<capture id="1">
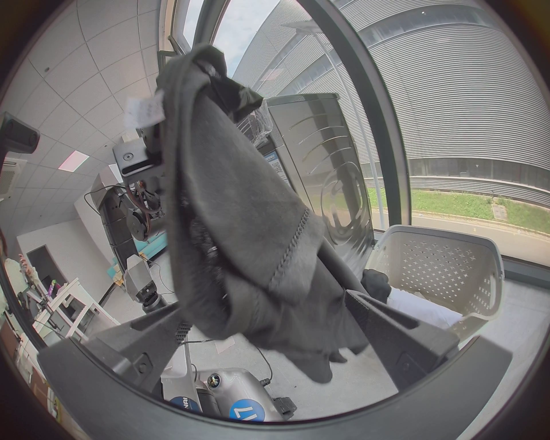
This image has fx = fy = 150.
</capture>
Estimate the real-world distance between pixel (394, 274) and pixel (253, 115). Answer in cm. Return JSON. {"result_cm": 68.7}
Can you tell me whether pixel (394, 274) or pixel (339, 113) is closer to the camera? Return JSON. {"result": "pixel (339, 113)"}
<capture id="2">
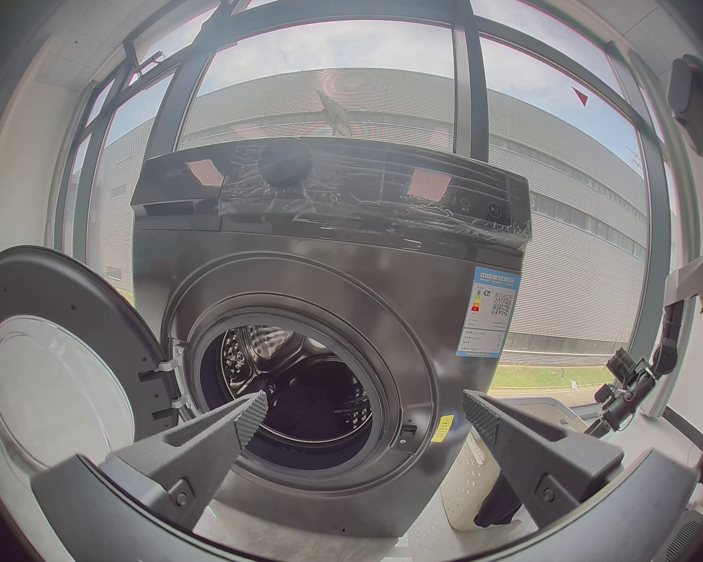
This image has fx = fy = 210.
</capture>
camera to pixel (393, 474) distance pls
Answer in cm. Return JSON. {"result_cm": 27.4}
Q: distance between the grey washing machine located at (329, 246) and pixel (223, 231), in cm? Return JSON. {"result_cm": 13.7}
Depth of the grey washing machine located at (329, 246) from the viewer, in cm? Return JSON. {"result_cm": 23.0}
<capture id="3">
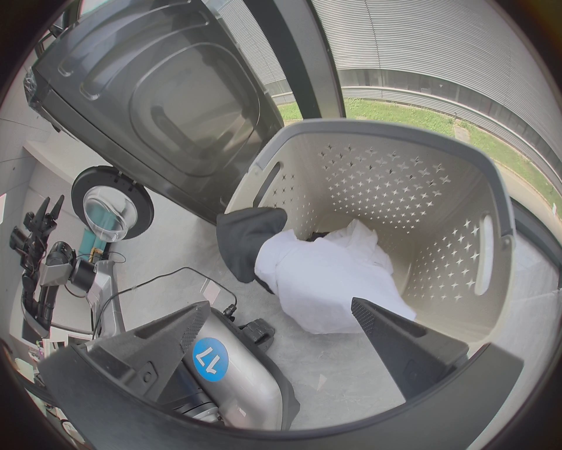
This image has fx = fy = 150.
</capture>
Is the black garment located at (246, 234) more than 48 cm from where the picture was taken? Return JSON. {"result": false}
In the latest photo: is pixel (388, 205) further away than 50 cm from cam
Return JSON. {"result": false}
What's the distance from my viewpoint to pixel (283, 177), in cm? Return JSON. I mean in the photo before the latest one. {"result_cm": 21.7}
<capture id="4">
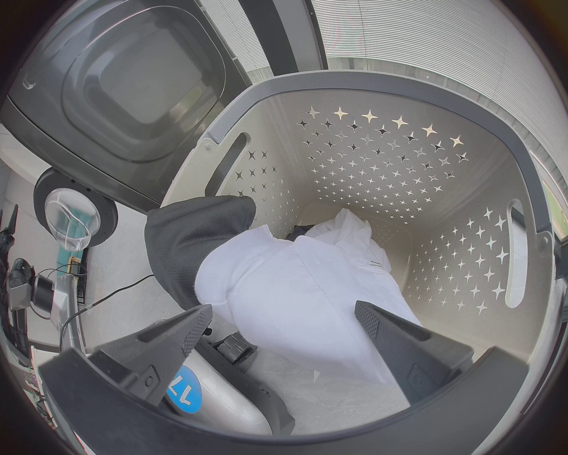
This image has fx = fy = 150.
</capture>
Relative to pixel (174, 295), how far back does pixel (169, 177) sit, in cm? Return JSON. {"result_cm": 11.9}
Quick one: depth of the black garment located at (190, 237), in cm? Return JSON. {"result_cm": 11.9}
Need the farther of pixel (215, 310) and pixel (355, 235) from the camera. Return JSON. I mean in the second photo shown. {"result": "pixel (215, 310)"}
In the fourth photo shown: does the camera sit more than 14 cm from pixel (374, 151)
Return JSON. {"result": true}
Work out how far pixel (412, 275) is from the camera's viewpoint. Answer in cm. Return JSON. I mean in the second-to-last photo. {"result_cm": 37.4}
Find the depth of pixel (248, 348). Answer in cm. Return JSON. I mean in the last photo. {"result_cm": 31.8}
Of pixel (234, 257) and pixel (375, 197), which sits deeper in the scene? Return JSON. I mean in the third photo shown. {"result": "pixel (375, 197)"}
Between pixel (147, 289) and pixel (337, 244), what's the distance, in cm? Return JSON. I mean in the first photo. {"result_cm": 60.4}
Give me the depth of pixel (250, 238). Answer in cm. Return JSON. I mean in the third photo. {"result_cm": 19.9}
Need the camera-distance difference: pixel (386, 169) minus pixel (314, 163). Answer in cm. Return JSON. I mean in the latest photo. {"result_cm": -7.4}
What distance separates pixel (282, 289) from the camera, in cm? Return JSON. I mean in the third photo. {"result_cm": 17.9}
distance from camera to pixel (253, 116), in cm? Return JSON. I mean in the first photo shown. {"result_cm": 28.2}
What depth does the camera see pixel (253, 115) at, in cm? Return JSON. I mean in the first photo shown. {"result_cm": 28.0}
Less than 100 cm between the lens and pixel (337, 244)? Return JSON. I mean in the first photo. {"result": true}
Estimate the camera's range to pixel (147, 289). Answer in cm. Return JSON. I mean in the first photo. {"result_cm": 33.6}
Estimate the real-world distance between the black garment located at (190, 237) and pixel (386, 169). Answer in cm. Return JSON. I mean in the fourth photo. {"result_cm": 29.9}
